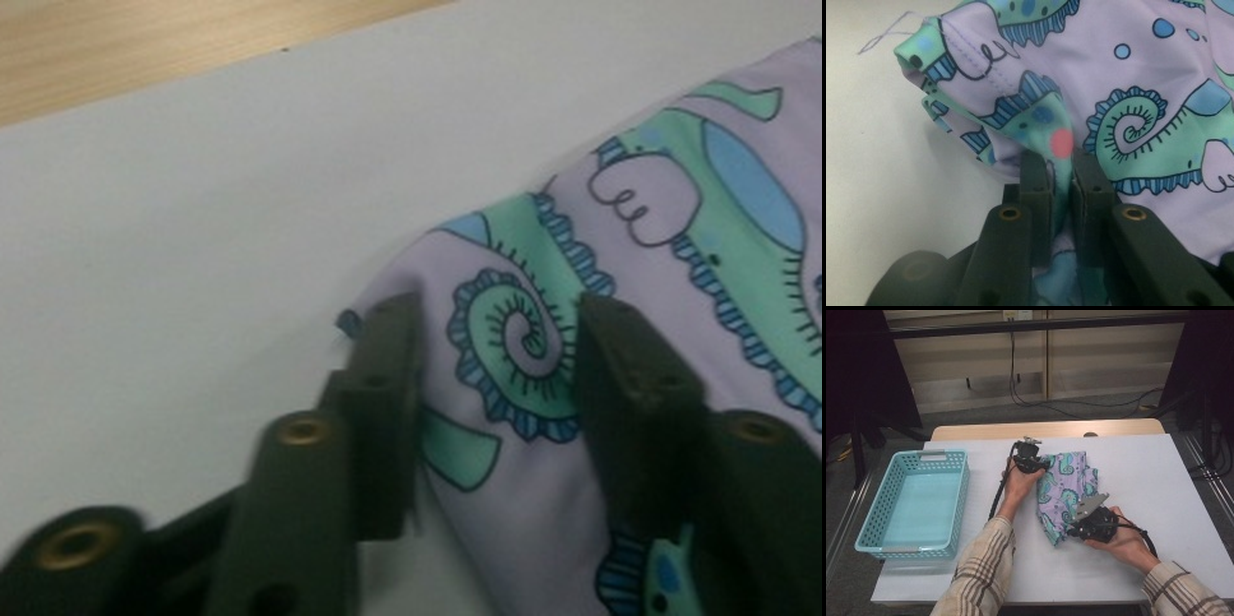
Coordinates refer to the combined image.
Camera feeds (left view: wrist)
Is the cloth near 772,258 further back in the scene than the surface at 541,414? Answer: yes
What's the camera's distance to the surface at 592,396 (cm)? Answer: 8.0cm
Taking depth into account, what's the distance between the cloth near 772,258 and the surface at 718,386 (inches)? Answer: 1.4in
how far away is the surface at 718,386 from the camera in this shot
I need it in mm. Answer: 101mm
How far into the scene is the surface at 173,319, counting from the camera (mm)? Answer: 115mm
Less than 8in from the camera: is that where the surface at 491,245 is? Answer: yes
